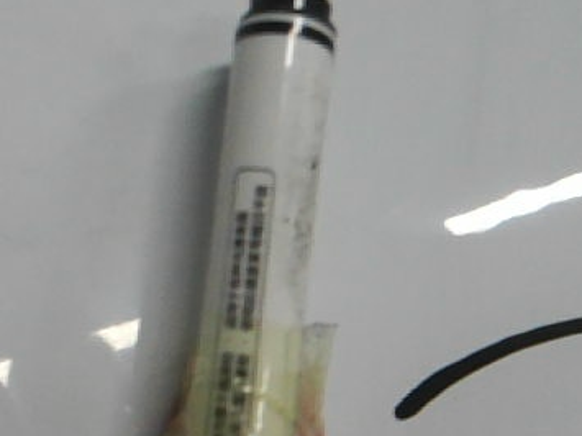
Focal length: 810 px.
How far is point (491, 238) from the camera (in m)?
0.150
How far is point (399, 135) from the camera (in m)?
0.142
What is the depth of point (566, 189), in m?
0.156
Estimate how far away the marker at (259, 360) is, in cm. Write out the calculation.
True span ~ 1.5 cm
Endpoints: (196, 352), (298, 365)
Span in pixels = sqrt((298 - 196)**2 + (365 - 352)**2) = 103 px
Distance = focal length * true span / span in pixels = 810 * 1.5 / 103 = 11.8 cm
